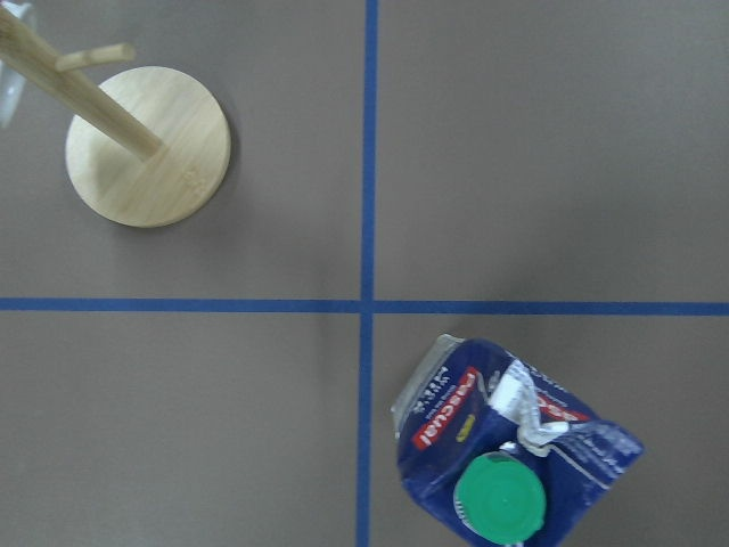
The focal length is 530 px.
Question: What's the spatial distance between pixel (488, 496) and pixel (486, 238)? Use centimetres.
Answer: 23.7

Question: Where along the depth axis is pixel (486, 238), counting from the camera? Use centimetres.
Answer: 40.4

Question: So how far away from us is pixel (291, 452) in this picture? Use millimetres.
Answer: 397

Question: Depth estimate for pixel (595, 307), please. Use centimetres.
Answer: 39.7

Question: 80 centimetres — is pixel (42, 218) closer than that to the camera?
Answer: Yes.

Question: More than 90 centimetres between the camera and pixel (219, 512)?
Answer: No.

